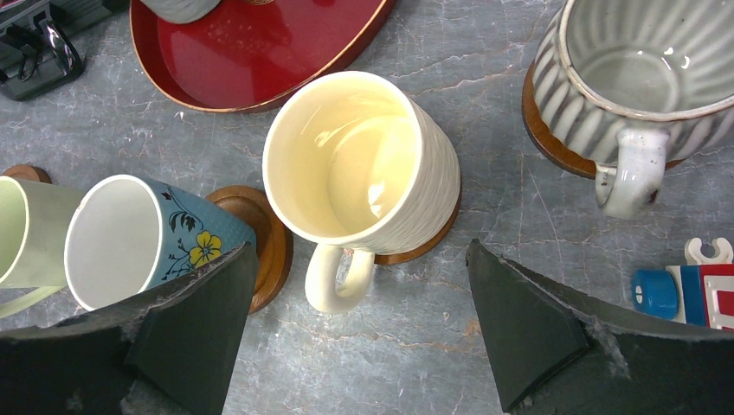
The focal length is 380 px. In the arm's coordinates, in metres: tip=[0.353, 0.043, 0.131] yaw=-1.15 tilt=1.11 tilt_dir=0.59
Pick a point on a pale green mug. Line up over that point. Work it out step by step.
Pale green mug: at (39, 205)
Where the gripper would land: (420, 264)
Gap right in the picture ≈ -0.270 m
Gap up in the picture ≈ 0.044 m
Picture right, in the arm's axes = (cos(yaw), sin(yaw)) = (cos(-1.15), sin(-1.15)) = (0.408, -0.913)
Picture up, in the arm's axes = (-sin(yaw), cos(yaw)) = (0.913, 0.408)
Move = gap right × picture right + gap up × picture up = -0.270 × (0.408, -0.913) + 0.044 × (0.913, 0.408) = (-0.070, 0.264) m
Target = tip + move = (0.353, 0.043) + (-0.070, 0.264) = (0.283, 0.307) m
Distance to move = √((-0.070)² + 0.264²) = 0.273 m
Lined up already (within 0.02 m)? 0.273 ≥ 0.02, so no
